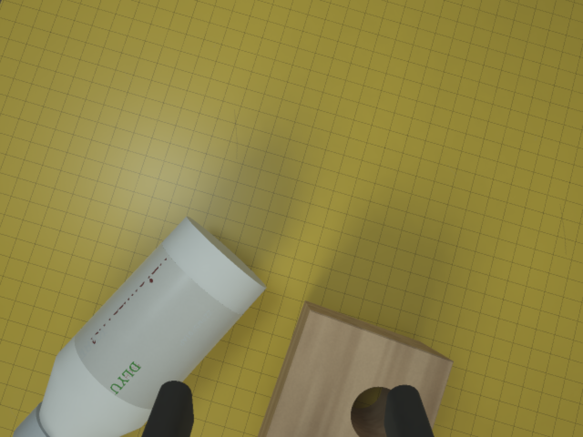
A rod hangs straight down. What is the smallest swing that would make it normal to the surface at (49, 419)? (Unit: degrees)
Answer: 32
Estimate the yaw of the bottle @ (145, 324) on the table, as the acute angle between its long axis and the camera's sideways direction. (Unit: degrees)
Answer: 48
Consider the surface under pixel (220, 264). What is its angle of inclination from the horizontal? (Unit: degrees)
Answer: 9
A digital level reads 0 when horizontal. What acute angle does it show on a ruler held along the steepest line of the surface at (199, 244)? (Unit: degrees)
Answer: 20
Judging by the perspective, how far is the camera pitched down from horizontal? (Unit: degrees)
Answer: 84
